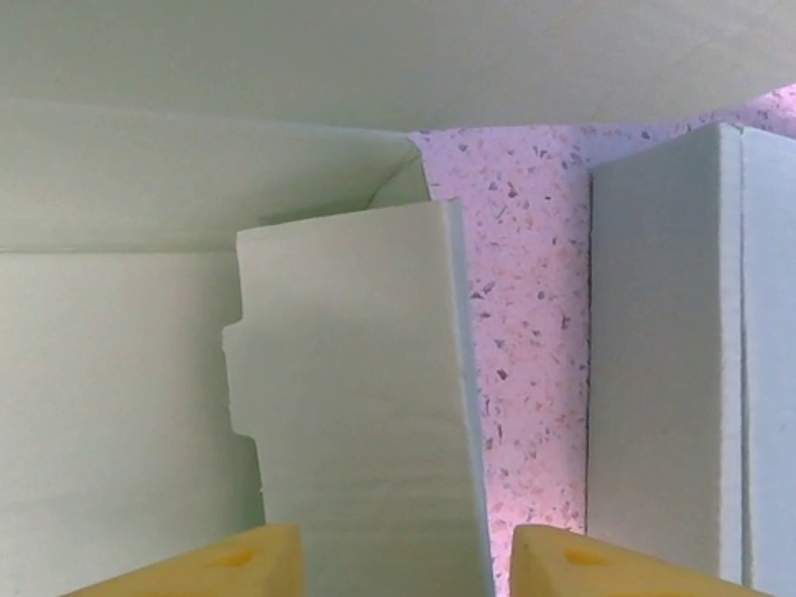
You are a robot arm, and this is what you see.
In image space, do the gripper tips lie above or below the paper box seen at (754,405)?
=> Below.
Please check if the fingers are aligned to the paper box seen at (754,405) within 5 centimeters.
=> No.
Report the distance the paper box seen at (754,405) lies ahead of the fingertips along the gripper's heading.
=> 4.1 centimeters.
